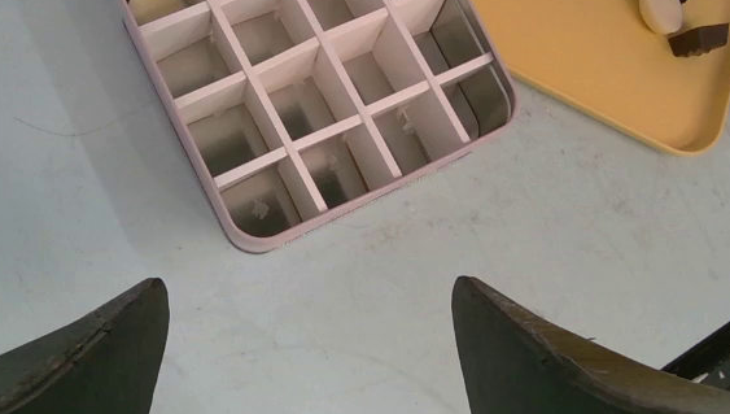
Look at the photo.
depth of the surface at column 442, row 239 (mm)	365
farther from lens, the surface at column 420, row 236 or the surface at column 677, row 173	surface at column 677, row 173
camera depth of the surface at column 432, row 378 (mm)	347
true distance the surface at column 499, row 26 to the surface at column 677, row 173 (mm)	167
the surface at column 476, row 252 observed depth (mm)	369
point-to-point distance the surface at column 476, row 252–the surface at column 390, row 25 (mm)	152
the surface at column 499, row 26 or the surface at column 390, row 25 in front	surface at column 390, row 25
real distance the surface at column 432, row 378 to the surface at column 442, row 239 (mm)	87
